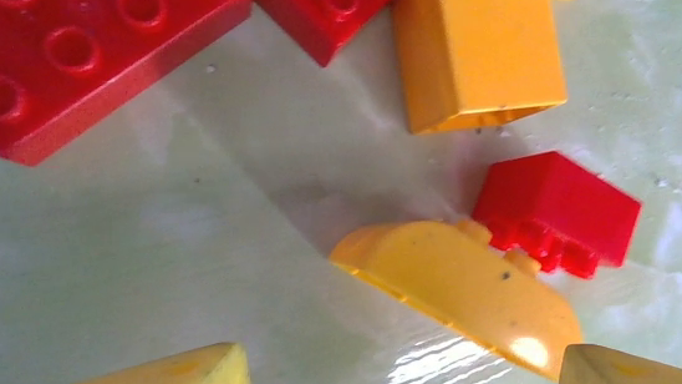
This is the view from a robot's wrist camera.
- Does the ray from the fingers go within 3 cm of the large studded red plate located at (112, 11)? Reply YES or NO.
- NO
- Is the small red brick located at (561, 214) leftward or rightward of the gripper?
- right
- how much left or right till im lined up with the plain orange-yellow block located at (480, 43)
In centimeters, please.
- 1.7 cm right
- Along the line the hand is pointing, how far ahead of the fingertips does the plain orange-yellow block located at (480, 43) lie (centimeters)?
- 5.1 cm
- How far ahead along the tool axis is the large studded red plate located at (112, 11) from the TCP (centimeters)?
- 3.5 cm
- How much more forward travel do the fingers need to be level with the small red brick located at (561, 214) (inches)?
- 1.4 in
